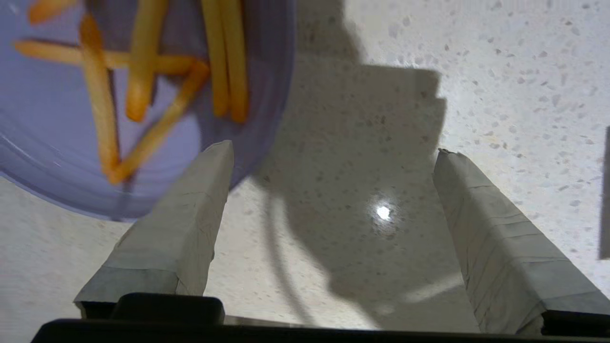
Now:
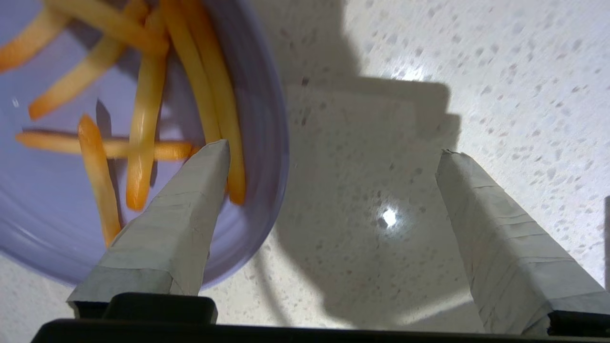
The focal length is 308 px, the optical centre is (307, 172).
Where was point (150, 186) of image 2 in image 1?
[152, 105]
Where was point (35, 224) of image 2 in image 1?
[31, 144]
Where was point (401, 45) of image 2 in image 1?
out of view
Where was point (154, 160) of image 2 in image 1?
[155, 72]
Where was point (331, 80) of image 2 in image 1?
out of view
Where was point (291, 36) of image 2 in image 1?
out of view
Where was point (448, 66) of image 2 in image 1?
out of view
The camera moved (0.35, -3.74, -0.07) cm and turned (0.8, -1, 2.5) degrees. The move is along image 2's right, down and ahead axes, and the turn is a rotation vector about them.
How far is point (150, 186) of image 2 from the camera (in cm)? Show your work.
Same point in image 1: (152, 105)
Lens distortion: small
With the camera's turn undone = (152, 105) rotated by (-0.8, 1, -2.5) degrees = (156, 117)
Parallax in y = 117 − 186 = -69 px
Pixels from centre = 117 − 172 = -55 px
Depth = (focal length × move down − pixels from centre × move ahead) ÷ parallax = (308 × (-3.74) − (-55) × (-0.07)) ÷ (-69) = (-1151.92 − 3.85) ÷ (-69) = -1155.77 ÷ (-69) = 16.8 cm
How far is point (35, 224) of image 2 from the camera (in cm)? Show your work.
Same point in image 1: (31, 144)
Lens distortion: small
With the camera's turn undone = (31, 144) rotated by (-0.8, 1, -2.5) degrees = (40, 160)
Parallax in y = 160 − 224 = -64 px
Pixels from centre = 160 − 172 = -12 px
Depth = (focal length × move down − pixels from centre × move ahead) ÷ parallax = (308 × (-3.74) − (-12) × (-0.07)) ÷ (-64) = (-1151.92 − 0.84) ÷ (-64) = -1152.76 ÷ (-64) = 18.0 cm
